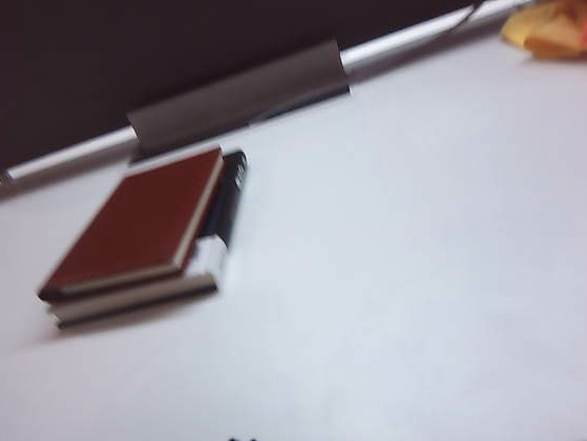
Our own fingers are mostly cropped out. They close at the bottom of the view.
The sideways correction needed to align the end effector with the black book @ (200, 276) is 2.8 inches to the left.
The sideways correction needed to align the end effector with the red book @ (140, 237) is 5.5 inches to the left.
Counting only the direction the gripper points, the black book @ (200, 276) is ahead of the jaw tips by 11.6 inches.
